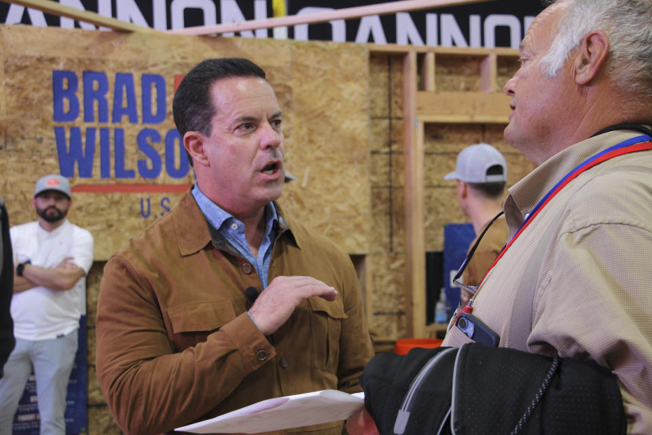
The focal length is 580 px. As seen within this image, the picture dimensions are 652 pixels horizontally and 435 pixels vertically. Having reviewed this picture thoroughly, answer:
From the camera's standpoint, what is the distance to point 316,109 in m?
5.41

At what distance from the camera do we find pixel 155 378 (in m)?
1.57

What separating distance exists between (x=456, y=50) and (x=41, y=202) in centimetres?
405

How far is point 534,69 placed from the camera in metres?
1.38

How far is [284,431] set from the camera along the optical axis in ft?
5.63

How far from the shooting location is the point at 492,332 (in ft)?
3.92

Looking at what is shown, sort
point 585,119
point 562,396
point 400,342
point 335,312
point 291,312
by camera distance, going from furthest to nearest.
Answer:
1. point 400,342
2. point 335,312
3. point 291,312
4. point 585,119
5. point 562,396

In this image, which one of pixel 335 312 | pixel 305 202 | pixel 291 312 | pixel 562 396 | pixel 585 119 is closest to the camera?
pixel 562 396

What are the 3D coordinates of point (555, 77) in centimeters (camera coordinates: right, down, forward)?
(53, -32, 133)

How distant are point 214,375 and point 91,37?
167 inches

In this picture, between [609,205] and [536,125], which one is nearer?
[609,205]

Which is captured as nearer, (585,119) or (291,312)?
(585,119)

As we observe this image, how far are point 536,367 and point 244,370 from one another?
2.72ft

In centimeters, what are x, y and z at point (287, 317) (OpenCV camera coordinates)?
(-11, 28, 162)

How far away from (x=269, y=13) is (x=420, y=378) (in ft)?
18.5

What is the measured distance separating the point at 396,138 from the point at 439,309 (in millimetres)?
1747

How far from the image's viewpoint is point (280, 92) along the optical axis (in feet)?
17.4

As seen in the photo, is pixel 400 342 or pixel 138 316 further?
pixel 400 342

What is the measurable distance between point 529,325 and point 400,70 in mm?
4999

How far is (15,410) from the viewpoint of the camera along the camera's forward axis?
468 centimetres

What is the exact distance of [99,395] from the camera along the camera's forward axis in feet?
16.6

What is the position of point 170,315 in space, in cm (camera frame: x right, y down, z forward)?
(-45, 28, 169)

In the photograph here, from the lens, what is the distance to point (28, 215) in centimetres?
497
